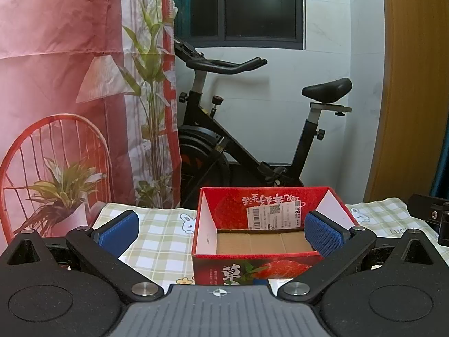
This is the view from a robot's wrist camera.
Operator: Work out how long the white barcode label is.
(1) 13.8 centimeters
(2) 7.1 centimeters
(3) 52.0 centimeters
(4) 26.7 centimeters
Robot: 1
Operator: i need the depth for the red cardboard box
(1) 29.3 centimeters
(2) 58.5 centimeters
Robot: 2
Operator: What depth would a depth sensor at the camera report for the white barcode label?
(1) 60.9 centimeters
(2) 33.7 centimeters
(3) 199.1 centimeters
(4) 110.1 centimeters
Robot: 1
